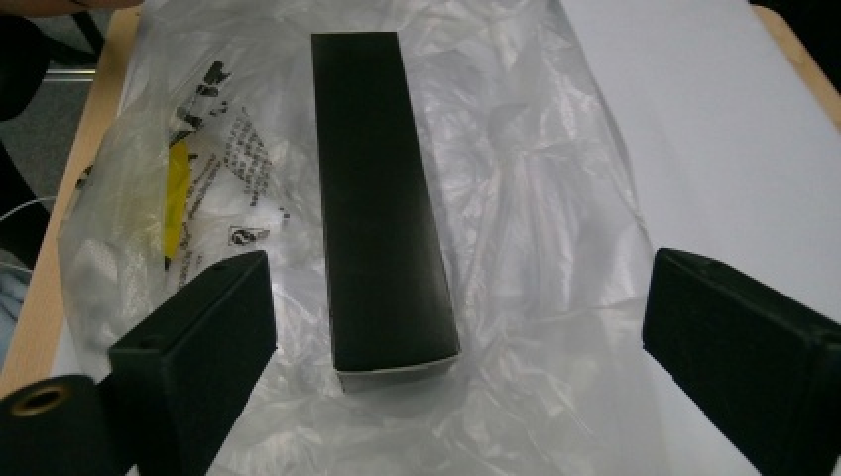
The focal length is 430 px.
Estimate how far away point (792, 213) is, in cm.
28.5
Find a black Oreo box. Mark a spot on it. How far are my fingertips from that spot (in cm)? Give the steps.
Where the fingertips would meet: at (453, 263), depth ≈ 11.2 cm
Black Oreo box: at (393, 322), depth ≈ 16.5 cm
Forward = object depth − fingertip depth = 16.5 − 11.2 = 5.3 cm
Right of the fingertips ≈ -1.9 cm
Down from the fingertips ≈ 2.6 cm
Distance = √(forward² + right² + down²) = √(5.3² + (-1.9)² + 2.6²) = 6.2 cm
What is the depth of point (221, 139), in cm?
23.4
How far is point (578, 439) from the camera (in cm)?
20.9
